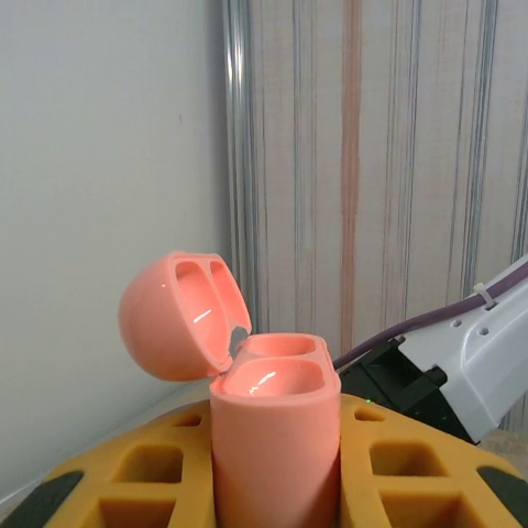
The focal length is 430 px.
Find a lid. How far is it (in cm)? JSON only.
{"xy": [182, 308], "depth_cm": 6.2}
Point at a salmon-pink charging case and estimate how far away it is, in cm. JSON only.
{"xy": [184, 334], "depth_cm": 6.2}
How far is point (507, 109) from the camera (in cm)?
67.4
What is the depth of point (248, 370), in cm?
7.0
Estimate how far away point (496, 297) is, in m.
0.27
